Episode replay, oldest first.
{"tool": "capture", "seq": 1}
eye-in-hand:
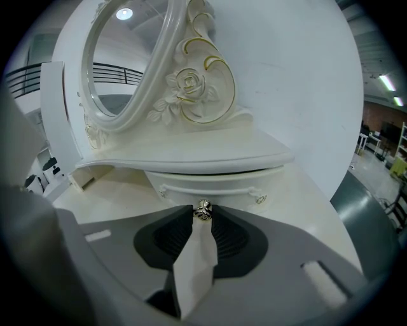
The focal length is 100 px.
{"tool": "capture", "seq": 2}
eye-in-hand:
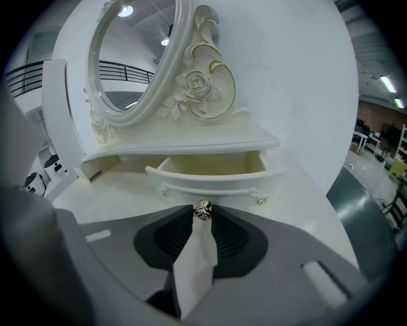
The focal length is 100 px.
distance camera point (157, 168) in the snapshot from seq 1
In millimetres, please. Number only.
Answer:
113
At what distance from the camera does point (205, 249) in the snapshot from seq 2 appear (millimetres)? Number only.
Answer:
92
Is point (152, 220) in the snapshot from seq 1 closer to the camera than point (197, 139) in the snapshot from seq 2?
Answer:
Yes.
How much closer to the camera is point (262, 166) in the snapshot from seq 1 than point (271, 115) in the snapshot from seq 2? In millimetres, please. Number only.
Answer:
97
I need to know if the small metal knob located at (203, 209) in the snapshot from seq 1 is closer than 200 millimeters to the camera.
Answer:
Yes.
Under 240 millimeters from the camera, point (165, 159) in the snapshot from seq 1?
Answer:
Yes.
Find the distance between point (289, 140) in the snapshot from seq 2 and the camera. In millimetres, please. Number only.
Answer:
215
